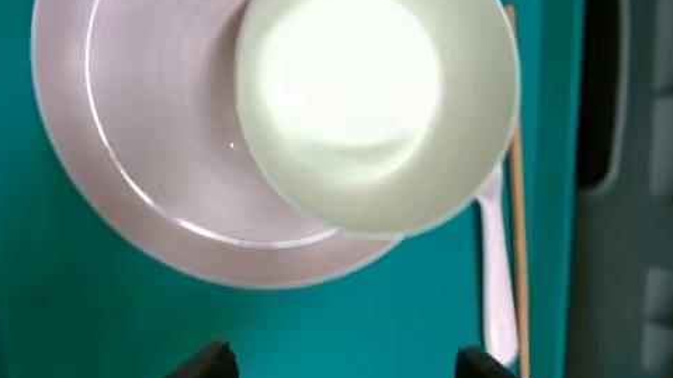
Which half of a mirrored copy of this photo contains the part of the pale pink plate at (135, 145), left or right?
Right.
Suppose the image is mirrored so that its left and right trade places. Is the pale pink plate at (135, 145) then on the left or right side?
Right.
